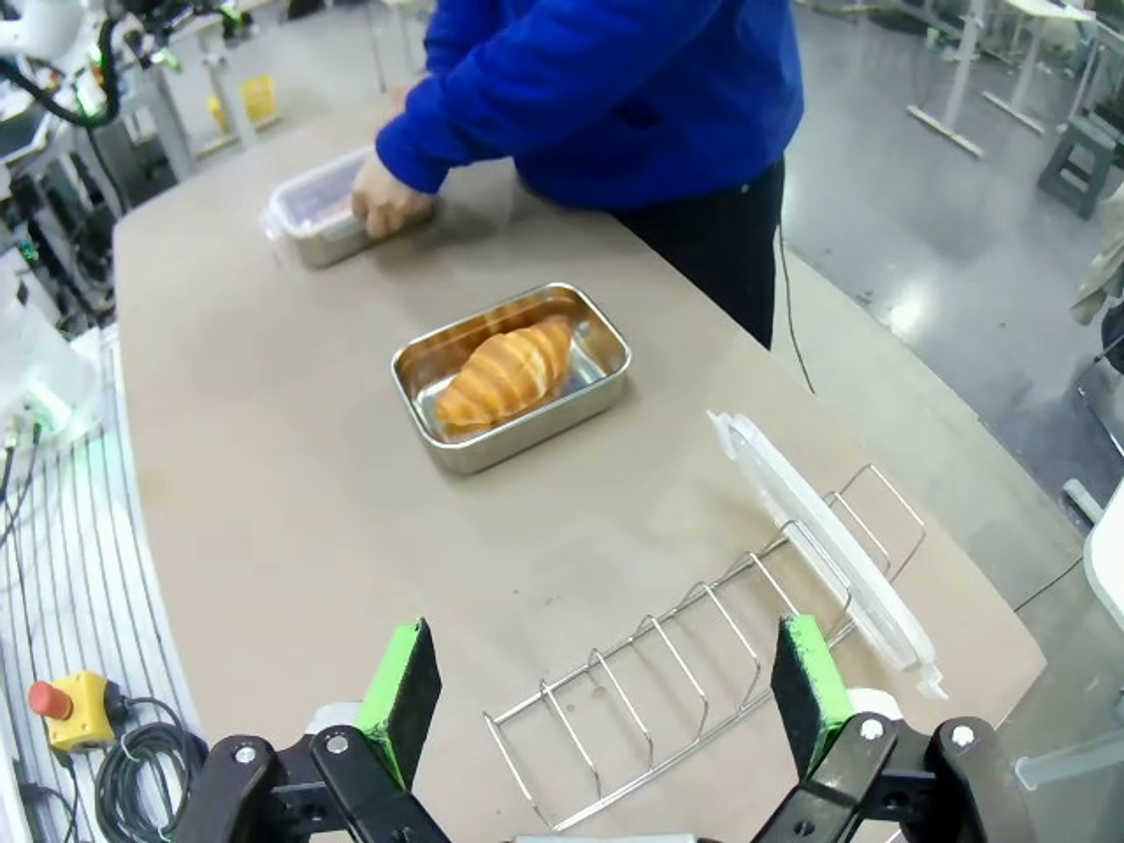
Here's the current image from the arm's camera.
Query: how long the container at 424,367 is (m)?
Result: It measures roughly 0.192m.
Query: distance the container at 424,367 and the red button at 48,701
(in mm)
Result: The distance is about 517mm.
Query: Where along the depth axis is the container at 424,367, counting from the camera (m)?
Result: I'd estimate 0.560m.
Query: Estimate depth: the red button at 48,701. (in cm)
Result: 44.5cm, roughly.
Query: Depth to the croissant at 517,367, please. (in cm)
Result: Roughly 54.3cm.
